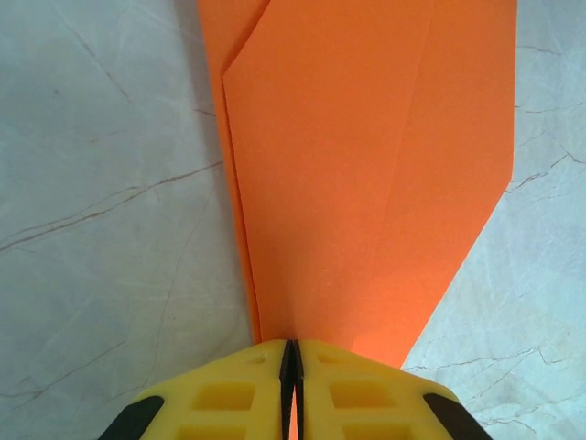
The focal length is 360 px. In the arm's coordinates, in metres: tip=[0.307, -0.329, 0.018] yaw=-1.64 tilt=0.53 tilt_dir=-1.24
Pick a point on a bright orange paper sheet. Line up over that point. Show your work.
Bright orange paper sheet: pixel (364, 112)
Where the gripper would land: (288, 354)
Gap right in the picture ≈ 0.022 m
Gap up in the picture ≈ 0.062 m
Picture right, in the arm's axes = (cos(yaw), sin(yaw)) = (cos(-1.64), sin(-1.64)) = (-0.069, -0.998)
Picture up, in the arm's axes = (-sin(yaw), cos(yaw)) = (0.998, -0.069)
Move = gap right × picture right + gap up × picture up = 0.022 × (-0.069, -0.998) + 0.062 × (0.998, -0.069) = (0.060, -0.026) m
Target = tip + move = (0.307, -0.329) + (0.060, -0.026) = (0.367, -0.355) m
Length of the move = √(0.060² + (-0.026)²) = 0.065 m
Already lined up (within 0.02 m)? 0.065 ≥ 0.02, so no
